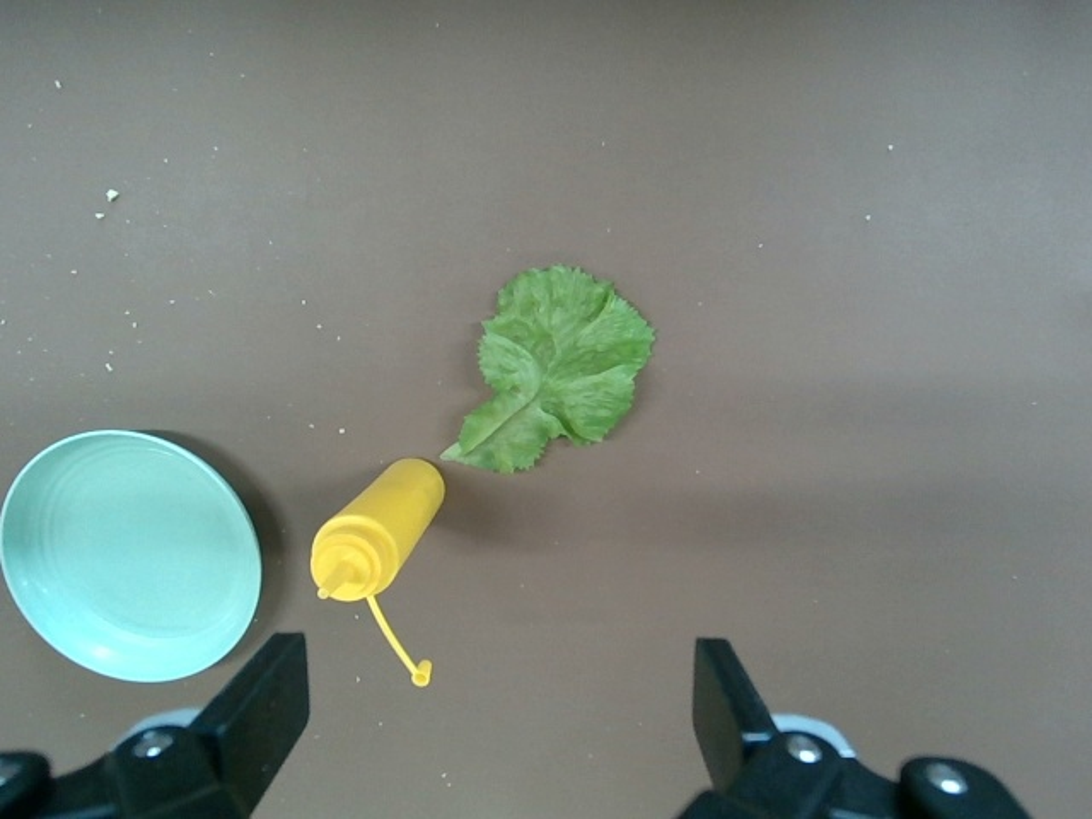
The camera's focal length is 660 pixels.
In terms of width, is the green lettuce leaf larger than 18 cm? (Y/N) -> N
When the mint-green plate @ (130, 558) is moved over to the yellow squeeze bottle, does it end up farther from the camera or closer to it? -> closer
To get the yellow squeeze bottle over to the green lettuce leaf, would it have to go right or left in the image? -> right
